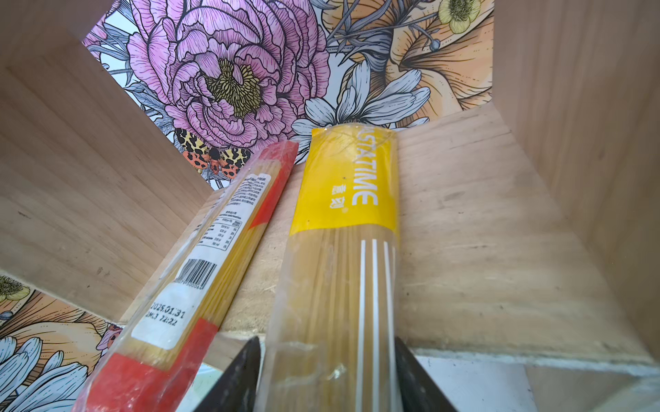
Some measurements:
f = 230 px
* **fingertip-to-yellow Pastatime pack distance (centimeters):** 8.3
